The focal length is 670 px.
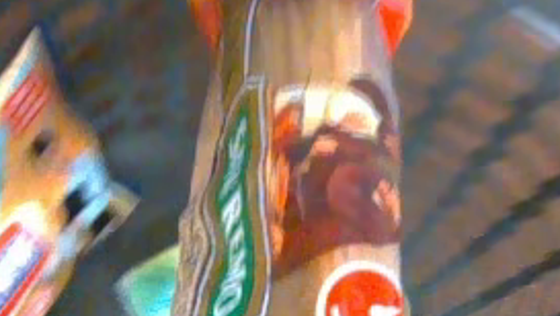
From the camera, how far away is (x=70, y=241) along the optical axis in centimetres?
34.9

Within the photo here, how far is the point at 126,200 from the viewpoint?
40.1 centimetres

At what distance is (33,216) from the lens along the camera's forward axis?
324 mm

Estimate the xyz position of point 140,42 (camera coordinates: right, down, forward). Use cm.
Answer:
(-7.0, -5.9, 36.3)

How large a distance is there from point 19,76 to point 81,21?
4.4cm

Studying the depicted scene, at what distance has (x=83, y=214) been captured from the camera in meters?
0.35

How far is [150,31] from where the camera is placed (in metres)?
0.36

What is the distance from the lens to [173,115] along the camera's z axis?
0.40m

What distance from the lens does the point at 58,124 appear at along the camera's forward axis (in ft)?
1.07

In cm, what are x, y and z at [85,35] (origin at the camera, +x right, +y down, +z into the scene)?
(-9.1, -5.8, 34.0)

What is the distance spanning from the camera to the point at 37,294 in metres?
0.34

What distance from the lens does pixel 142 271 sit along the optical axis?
1.301 feet

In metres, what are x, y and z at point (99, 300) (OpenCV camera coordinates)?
(-0.100, 0.081, 0.388)
